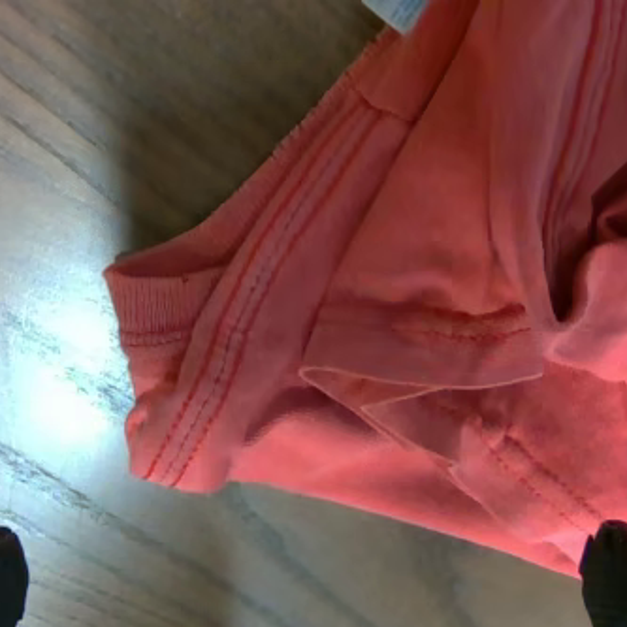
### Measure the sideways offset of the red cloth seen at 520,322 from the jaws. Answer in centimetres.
right by 5.2 cm

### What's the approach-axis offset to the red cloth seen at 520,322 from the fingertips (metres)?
0.063 m

